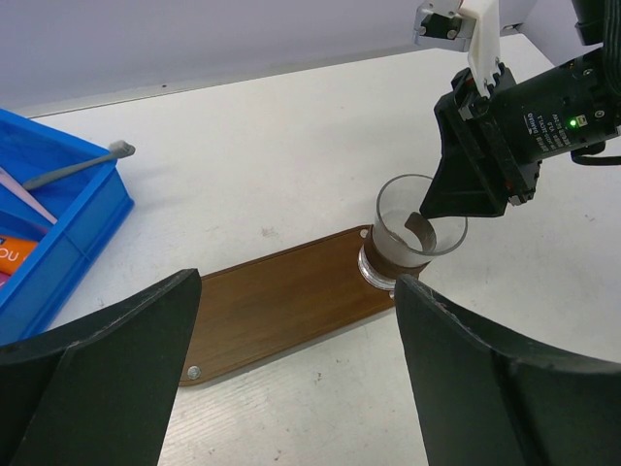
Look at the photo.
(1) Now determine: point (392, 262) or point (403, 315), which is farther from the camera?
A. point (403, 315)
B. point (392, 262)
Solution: B
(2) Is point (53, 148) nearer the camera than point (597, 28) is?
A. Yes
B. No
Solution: B
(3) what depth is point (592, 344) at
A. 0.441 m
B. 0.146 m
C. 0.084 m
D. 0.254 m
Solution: A
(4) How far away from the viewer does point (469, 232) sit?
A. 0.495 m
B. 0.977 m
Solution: A
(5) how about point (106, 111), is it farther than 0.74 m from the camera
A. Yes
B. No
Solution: B
